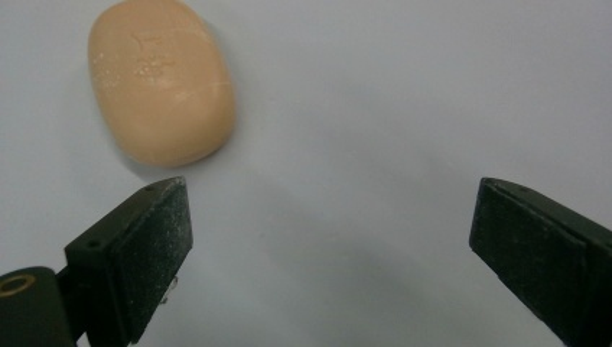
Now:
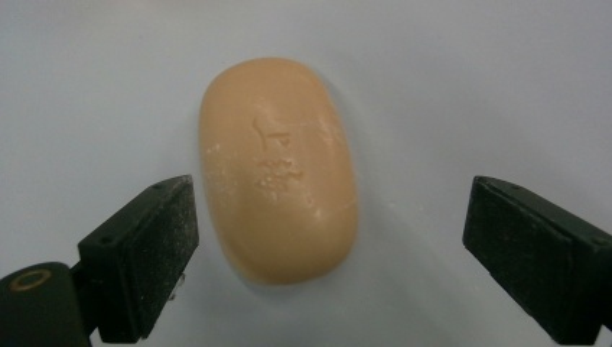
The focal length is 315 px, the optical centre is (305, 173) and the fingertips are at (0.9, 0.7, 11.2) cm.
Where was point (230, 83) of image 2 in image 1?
[111, 12]
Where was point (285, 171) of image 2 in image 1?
[160, 62]
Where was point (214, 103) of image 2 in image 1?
[98, 27]
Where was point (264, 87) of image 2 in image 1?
[140, 10]
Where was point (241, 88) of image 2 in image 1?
[120, 13]
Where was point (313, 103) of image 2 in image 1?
[182, 16]
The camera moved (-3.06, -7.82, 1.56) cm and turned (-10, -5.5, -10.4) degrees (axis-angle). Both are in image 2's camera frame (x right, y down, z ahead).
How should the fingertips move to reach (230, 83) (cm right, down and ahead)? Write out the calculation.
In image 1: (111, 12)
Lens distortion: small
With the camera's turn undone = (111, 12) rotated by (10, 5.5, 10.4) degrees = (169, -87)
Shift in y = -87 - 83 = -170 px
Pixels from centre = -87 - 173 = -260 px
Depth = (focal length * move down - pixels from centre * move ahead) / shift = (315 * (-7.82) - (-260) * 1.56) / (-170) = (-2463.3 - (-405.6)) / (-170) = -2057.7 / (-170) = 12.1 cm
Right of the camera = (x - centre x) * depth / focal length = (230 - 305) * 12.1 / 315 = -2.9 cm
Down from the camera = (y - centre y) * depth / focal length = (83 - 173) * 12.1 / 315 = -3.5 cm
Offset = (right, down, depth) - fingertips = (-2.9, -3.5, 12.1) - (0.9, 0.7, 11.2) = (-3.8, -4.2, 0.9) cm
Between the fingers? no
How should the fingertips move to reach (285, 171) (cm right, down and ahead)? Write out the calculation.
In image 1: (160, 62)
Lens distortion: small
With the camera's turn undone = (160, 62) rotated by (10, 5.5, 10.4) degrees = (212, -23)
Shift in y = -23 - 171 = -194 px
Pixels from centre = -23 - 173 = -196 px
Depth = (focal length * move down - pixels from centre * move ahead) / shift = (315 * (-7.82) - (-196) * 1.56) / (-194) = (-2463.3 - (-305.76)) / (-194) = -2157.54 / (-194) = 11.1 cm
Right of the camera = (x - centre x) * depth / focal length = (285 - 305) * 11.1 / 315 = -0.7 cm
Down from the camera = (y - centre y) * depth / focal length = (171 - 173) * 11.1 / 315 = -0.1 cm
Offset = (right, down, depth) - fingertips = (-0.7, -0.1, 11.1) - (0.9, 0.7, 11.2) = (-1.6, -0.8, -0.1) cm
Between the fingers? yes
